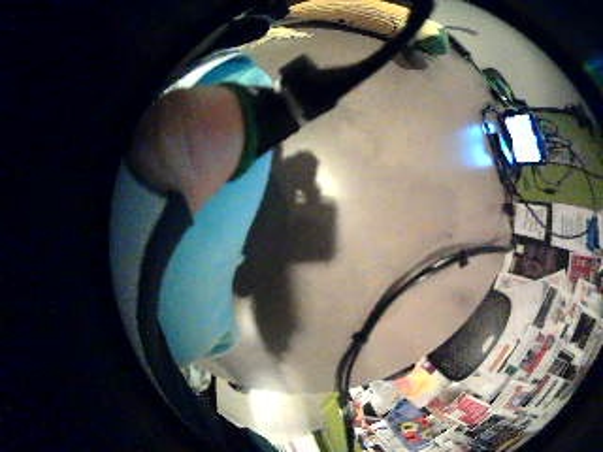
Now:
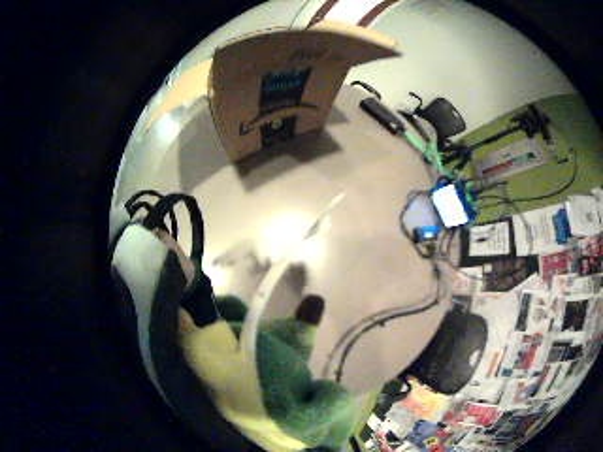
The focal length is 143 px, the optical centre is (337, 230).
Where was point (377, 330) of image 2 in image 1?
[454, 266]
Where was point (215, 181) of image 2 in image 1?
out of view
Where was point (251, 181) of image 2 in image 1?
out of view
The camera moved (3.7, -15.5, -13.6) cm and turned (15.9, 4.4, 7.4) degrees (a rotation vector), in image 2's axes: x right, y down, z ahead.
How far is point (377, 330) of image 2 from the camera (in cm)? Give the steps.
Same point in image 1: (454, 266)
Lens distortion: too large to triangulate
Estimated depth ≈ 25.4 cm
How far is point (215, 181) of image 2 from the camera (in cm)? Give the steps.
Same point in image 1: out of view, so can't triangulate
Estimated depth ≈ 20.3 cm
